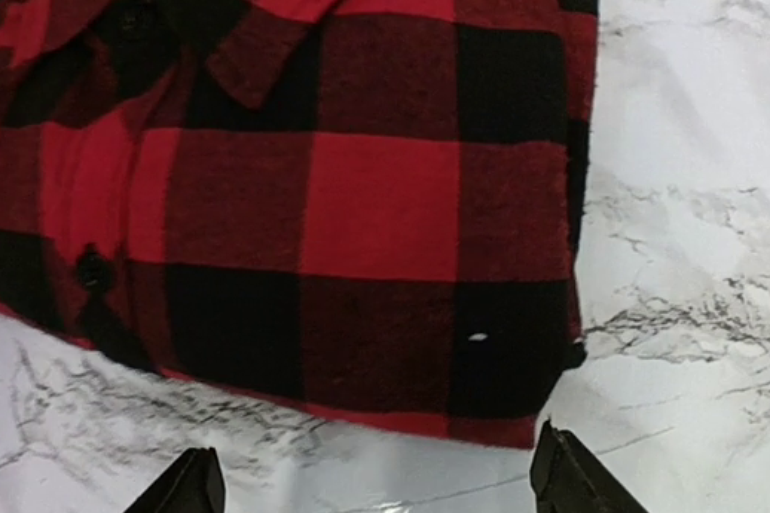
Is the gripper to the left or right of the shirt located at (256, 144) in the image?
right

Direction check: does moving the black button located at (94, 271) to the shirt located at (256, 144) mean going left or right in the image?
right

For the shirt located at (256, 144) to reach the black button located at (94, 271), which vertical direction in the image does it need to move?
down

